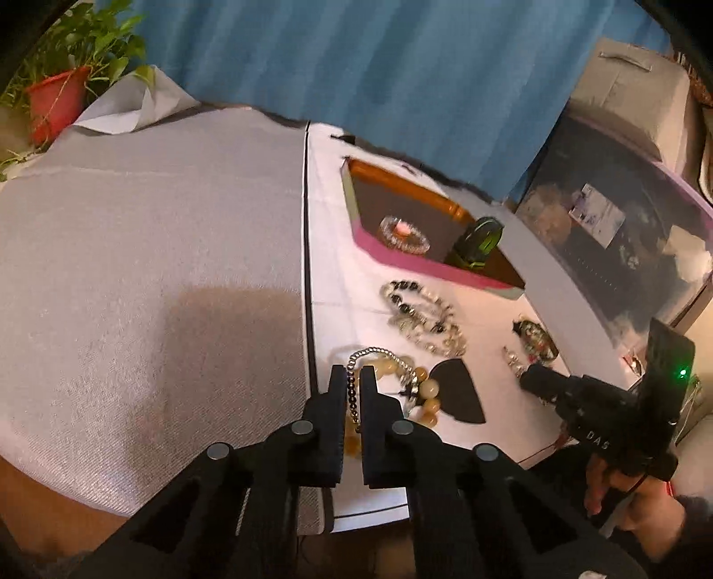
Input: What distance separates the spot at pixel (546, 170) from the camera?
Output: 24.5 in
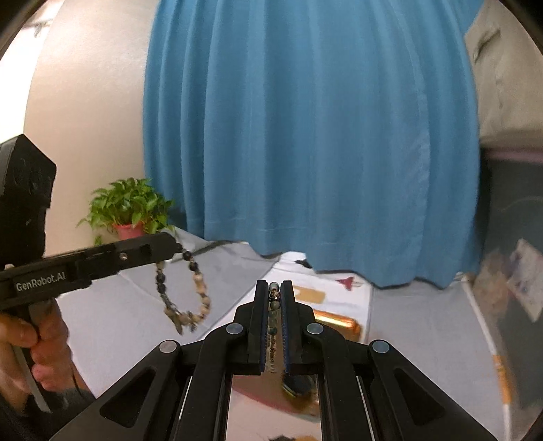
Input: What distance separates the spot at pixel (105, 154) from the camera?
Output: 26.7 in
